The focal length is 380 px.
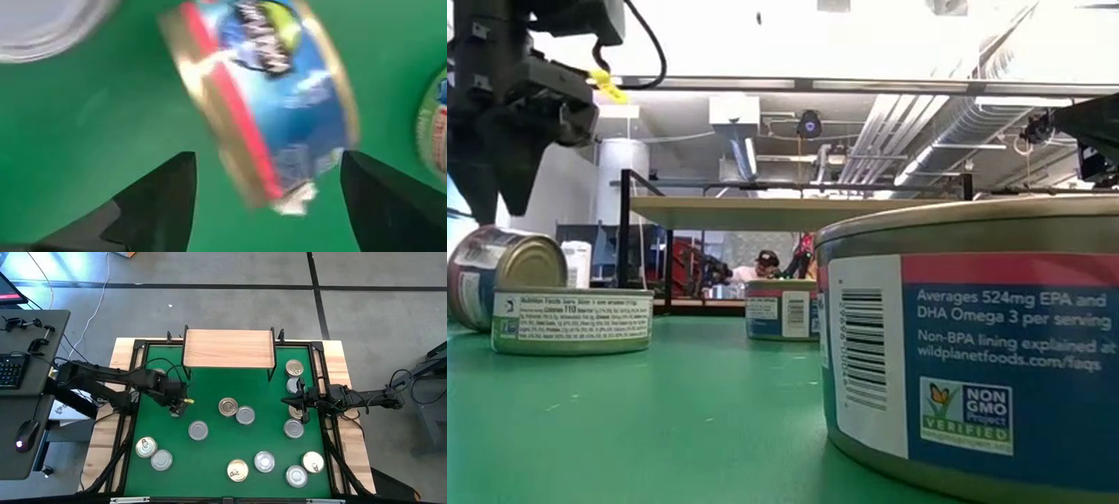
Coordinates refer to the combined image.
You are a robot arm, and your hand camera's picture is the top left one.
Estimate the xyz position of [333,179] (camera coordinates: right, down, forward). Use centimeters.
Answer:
(6.3, 3.0, 21.3)

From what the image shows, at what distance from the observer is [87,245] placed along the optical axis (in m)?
0.06

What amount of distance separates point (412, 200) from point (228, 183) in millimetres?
144

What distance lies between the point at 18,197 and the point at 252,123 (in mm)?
164

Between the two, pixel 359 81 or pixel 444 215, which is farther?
pixel 359 81

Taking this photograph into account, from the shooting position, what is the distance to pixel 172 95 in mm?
190

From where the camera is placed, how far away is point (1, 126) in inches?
7.54

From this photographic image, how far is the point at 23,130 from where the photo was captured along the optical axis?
19.3cm

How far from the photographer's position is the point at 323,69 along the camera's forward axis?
10.0 cm

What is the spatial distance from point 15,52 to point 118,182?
8.6 centimetres

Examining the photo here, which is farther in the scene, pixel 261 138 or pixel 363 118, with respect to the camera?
pixel 363 118

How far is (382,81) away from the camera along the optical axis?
19.3 centimetres

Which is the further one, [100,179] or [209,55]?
[100,179]

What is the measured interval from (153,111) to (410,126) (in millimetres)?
139

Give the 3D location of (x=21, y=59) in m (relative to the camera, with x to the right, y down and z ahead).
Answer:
(-0.081, -0.027, 0.152)

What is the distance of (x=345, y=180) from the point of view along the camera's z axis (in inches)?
3.99

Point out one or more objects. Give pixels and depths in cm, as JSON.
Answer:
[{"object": "blue-labelled tin", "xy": [260, 90], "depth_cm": 9.8}]

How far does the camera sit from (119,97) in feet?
0.62
